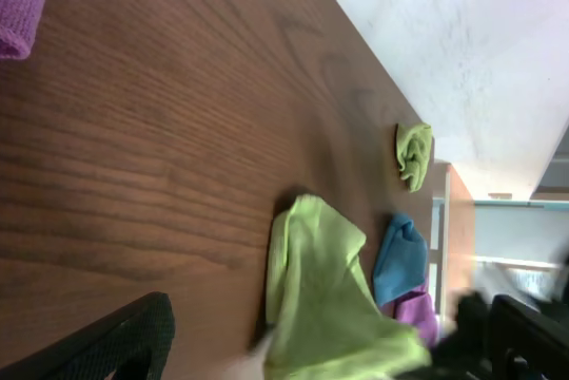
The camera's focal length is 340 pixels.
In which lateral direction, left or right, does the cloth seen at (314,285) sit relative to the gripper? left
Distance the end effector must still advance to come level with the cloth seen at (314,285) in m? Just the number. 0.210
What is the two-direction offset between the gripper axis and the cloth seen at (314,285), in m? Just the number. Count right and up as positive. (-0.012, -0.177)
